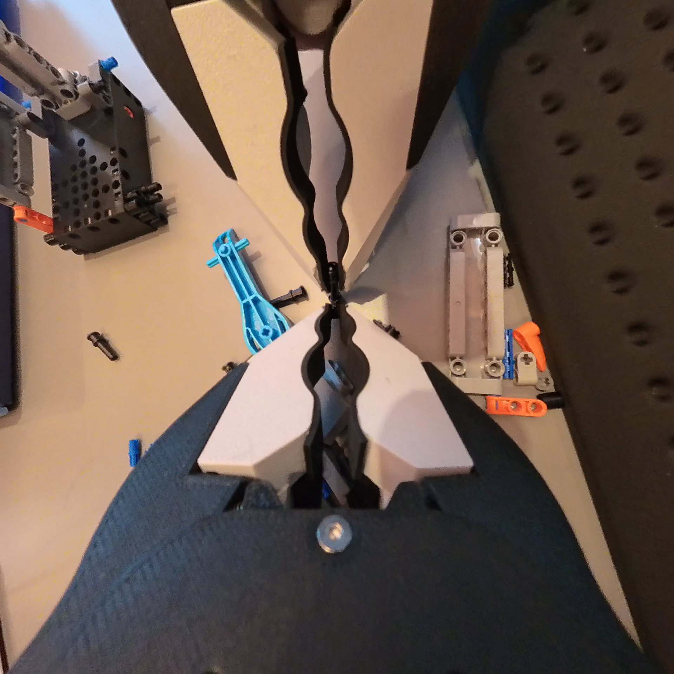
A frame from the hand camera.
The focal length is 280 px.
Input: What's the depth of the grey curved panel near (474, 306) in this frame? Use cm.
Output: 14.1
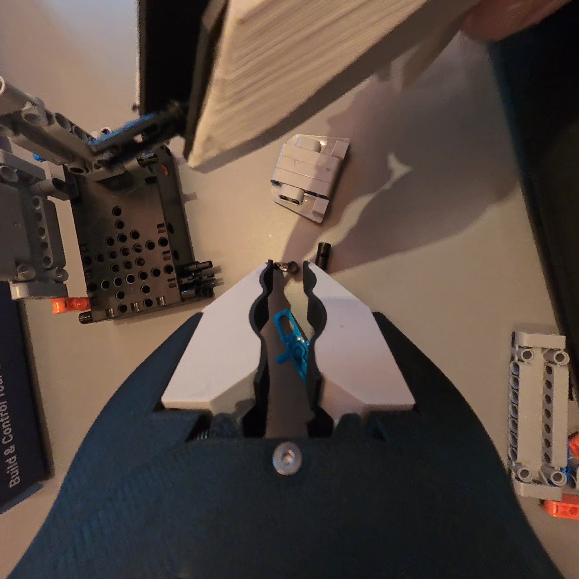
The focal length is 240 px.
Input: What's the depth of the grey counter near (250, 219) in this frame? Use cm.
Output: 15.9
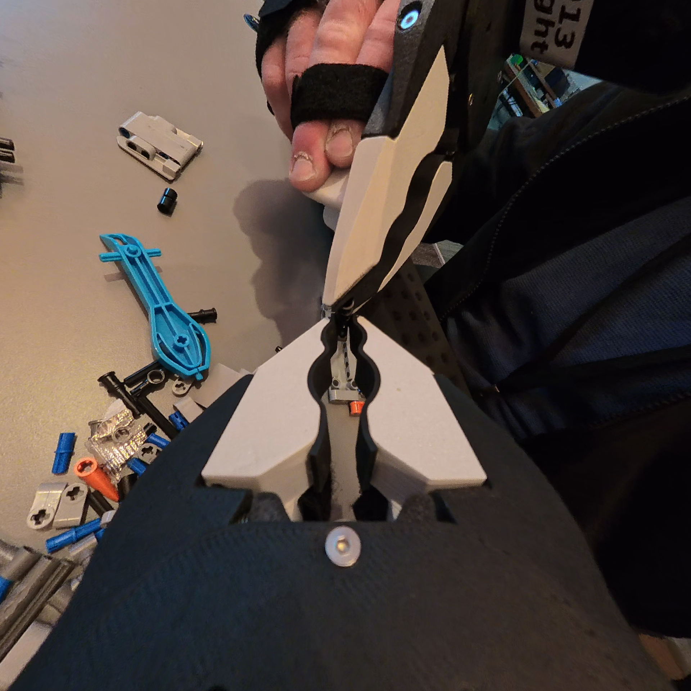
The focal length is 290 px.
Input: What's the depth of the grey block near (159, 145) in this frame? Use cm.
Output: 19.9
